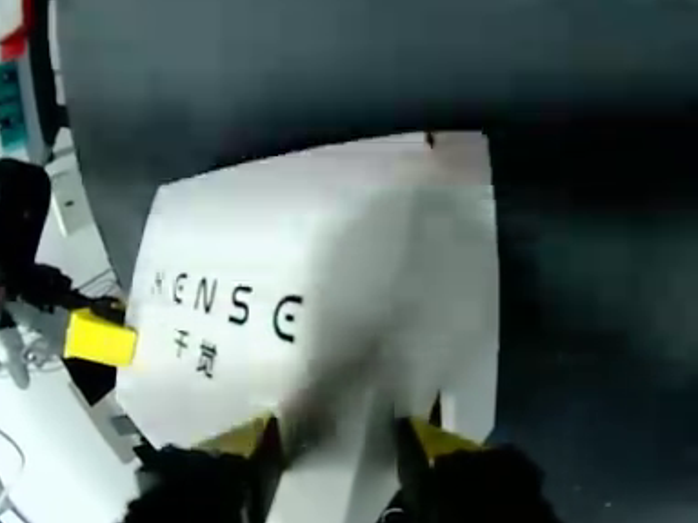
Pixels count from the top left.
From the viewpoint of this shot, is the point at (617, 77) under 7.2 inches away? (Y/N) Y.
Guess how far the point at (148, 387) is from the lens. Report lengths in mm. Somewhere near 182 millimeters.
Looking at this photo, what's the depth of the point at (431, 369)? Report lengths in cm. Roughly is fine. Around 12 centimeters.
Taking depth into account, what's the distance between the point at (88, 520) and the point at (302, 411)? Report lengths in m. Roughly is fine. It's about 4.12 meters.
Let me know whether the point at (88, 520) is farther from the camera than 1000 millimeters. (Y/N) Y.
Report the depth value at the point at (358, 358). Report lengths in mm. That's 108 millimeters.
